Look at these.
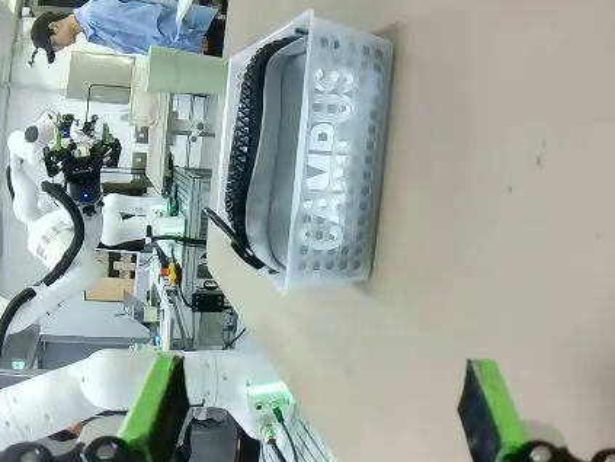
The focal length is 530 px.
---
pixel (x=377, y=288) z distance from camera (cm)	46
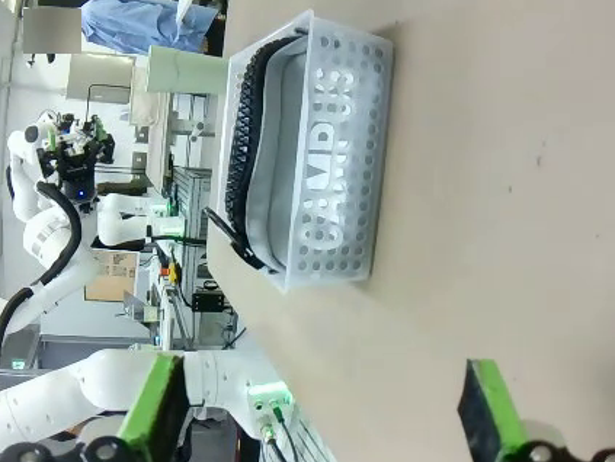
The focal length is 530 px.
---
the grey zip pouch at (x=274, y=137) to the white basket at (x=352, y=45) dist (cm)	9
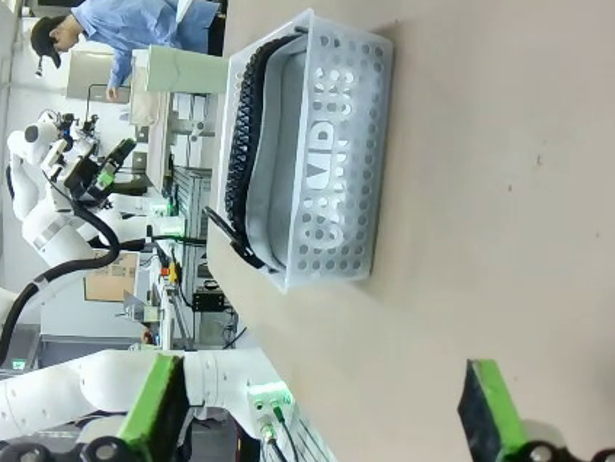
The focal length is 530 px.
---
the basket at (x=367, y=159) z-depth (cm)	41
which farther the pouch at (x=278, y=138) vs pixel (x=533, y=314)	pouch at (x=278, y=138)
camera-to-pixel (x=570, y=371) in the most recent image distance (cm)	24
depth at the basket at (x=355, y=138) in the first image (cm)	40
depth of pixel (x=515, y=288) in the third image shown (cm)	28
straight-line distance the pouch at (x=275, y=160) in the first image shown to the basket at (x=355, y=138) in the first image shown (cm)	7
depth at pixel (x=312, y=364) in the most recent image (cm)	60
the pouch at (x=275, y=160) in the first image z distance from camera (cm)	41
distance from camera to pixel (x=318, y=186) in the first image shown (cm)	39
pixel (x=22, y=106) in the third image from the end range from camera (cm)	459
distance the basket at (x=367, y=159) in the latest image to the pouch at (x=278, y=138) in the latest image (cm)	7
